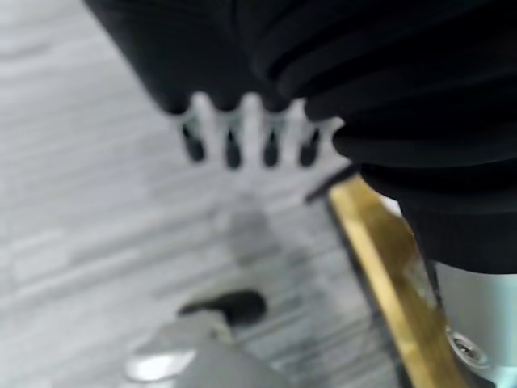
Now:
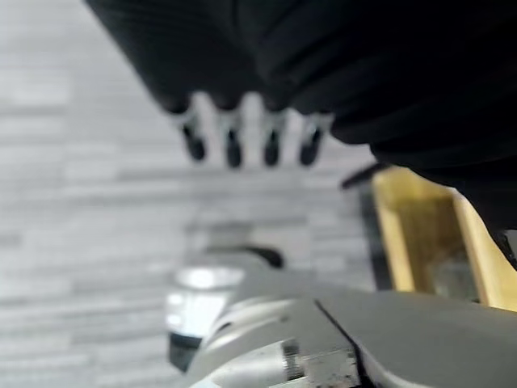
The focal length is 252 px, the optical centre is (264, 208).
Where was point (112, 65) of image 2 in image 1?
[36, 140]
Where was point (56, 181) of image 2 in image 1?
[8, 281]
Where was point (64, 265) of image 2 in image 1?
[40, 366]
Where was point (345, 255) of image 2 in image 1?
[324, 272]
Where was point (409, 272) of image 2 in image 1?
[388, 282]
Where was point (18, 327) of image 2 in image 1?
out of view
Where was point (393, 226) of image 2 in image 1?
[361, 238]
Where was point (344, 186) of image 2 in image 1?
[307, 201]
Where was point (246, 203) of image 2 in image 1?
[211, 247]
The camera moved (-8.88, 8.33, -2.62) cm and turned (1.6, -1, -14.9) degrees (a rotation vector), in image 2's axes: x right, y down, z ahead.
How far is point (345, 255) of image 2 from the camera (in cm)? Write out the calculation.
Same point in image 1: (324, 272)
Lens distortion: small
Without the rotation = (324, 272) rotated by (-1.6, 1, 14.9) degrees = (309, 294)
Disparity in y = 294 - 255 = 39 px
Pixels from centre = 294 - 208 = 86 px
Depth = (focal length * move down - pixels from centre * move ahead) / disparity = (252 * 8.33 - 86 * (-2.62)) / 39 = (2099.16 - (-225.32)) / 39 = 2324.48 / 39 = 59.6 cm
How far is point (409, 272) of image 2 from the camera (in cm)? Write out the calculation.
Same point in image 1: (388, 282)
Lens distortion: small
Without the rotation = (388, 282) rotated by (-1.6, 1, 14.9) degrees = (370, 321)
Disparity in y = 321 - 272 = 49 px
Pixels from centre = 321 - 208 = 113 px
Depth = (focal length * move down - pixels from centre * move ahead) / disparity = (252 * 8.33 - 113 * (-2.62)) / 49 = (2099.16 - (-296.06)) / 49 = 2395.22 / 49 = 48.9 cm
